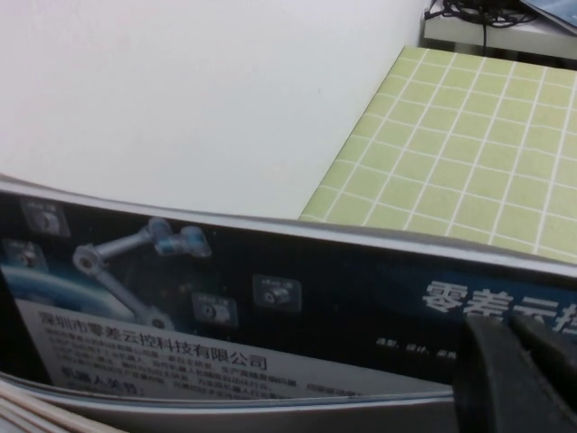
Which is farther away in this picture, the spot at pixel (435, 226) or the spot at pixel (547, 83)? The spot at pixel (547, 83)
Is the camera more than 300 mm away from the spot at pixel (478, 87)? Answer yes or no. Yes
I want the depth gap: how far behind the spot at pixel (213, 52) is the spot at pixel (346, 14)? 201 mm
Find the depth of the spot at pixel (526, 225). 545 mm
